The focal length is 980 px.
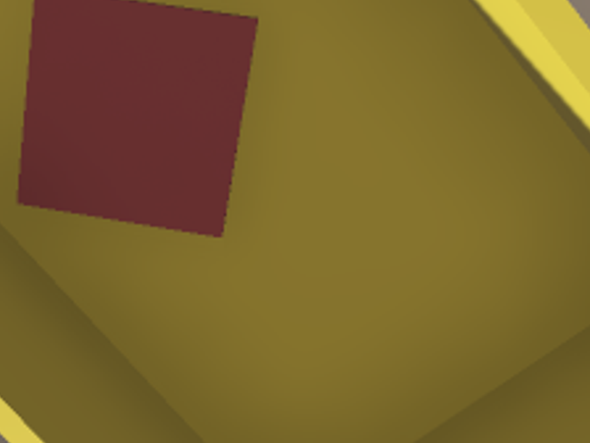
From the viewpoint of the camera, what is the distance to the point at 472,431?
27.2 cm

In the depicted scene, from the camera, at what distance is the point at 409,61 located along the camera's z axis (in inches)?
10.26

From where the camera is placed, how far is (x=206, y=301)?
27.7 centimetres

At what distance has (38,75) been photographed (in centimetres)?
25.5

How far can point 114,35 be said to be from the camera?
25.3 cm

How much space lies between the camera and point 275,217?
271 mm
